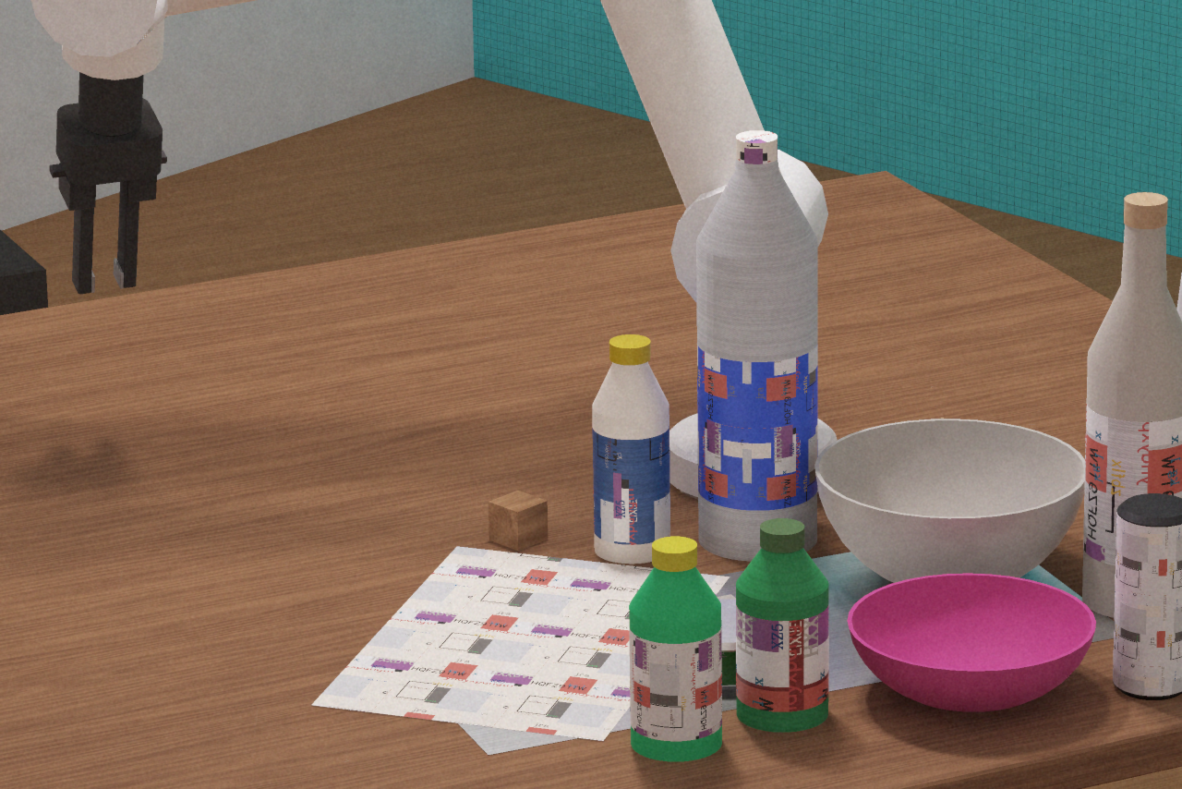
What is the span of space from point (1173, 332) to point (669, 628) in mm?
446

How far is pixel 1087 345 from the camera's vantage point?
4020 mm

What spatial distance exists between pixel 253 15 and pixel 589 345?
3.322 m

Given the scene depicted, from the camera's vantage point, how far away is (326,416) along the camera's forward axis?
3.892 m

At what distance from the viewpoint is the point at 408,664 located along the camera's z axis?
11.253 feet

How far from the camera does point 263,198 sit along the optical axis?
23.366ft

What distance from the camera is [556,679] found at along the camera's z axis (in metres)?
3.402

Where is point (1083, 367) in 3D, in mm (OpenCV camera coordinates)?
(397, -22, 3971)

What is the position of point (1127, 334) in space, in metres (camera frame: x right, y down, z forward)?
(0.373, -0.041, 3.424)

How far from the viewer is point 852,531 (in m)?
3.500

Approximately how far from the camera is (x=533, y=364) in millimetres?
3996

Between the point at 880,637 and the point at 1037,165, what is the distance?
11.825ft

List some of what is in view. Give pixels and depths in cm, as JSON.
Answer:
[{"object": "bowl", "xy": [950, 479], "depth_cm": 363.5}]

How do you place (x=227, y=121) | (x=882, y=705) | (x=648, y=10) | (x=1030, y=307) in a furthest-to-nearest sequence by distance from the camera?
(x=227, y=121) > (x=1030, y=307) > (x=648, y=10) > (x=882, y=705)

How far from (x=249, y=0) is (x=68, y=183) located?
216 millimetres

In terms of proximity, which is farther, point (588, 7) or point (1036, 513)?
point (588, 7)

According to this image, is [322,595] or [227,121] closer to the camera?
[322,595]

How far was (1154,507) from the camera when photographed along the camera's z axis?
3.327 meters
